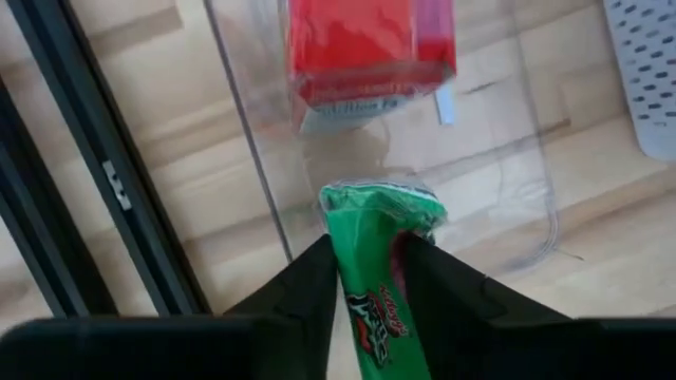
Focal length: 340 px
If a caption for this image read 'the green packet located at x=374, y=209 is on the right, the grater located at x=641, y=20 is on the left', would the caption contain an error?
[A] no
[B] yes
B
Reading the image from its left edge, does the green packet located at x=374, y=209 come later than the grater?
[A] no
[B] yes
A
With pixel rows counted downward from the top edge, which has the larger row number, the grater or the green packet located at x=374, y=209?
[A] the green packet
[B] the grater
A
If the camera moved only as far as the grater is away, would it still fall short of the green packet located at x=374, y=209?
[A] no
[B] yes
A
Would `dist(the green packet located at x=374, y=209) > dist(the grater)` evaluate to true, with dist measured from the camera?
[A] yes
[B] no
B
